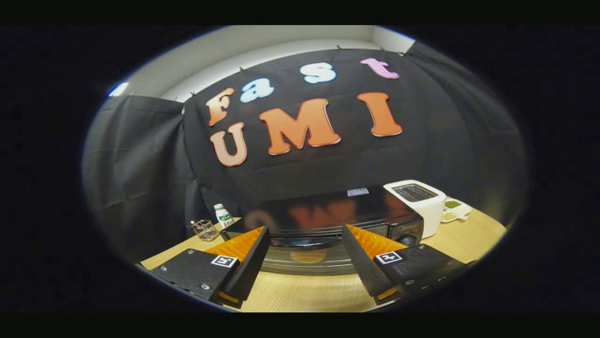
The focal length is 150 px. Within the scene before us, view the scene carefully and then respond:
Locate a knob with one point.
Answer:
(408, 238)

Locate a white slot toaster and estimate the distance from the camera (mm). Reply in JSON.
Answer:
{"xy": [417, 204], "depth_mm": 263}

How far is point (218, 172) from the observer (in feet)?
3.082

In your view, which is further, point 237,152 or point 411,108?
point 237,152

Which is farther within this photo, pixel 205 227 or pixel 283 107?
pixel 283 107

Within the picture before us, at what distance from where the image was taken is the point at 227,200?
3.164 ft

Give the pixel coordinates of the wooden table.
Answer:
(304, 293)

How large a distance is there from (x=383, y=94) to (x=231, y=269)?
897 millimetres

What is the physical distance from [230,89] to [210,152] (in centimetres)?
51.9

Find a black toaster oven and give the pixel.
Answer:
[328, 213]

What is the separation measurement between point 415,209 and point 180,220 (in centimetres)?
121.5

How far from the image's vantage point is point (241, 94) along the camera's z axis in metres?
0.773

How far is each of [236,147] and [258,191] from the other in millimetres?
338

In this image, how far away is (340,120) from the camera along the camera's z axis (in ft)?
2.307

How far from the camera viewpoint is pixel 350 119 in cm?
69.0

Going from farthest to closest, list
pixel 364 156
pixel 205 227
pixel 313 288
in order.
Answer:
pixel 364 156 → pixel 205 227 → pixel 313 288

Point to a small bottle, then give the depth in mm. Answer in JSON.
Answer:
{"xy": [224, 216], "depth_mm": 492}

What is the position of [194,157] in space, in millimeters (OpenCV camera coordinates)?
(-811, -154, 919)

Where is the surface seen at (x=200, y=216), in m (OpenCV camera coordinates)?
(-0.756, 0.343, 0.898)

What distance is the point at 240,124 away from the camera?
2.689ft

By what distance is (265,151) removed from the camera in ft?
2.707

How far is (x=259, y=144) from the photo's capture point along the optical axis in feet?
2.705

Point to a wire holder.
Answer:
[205,230]
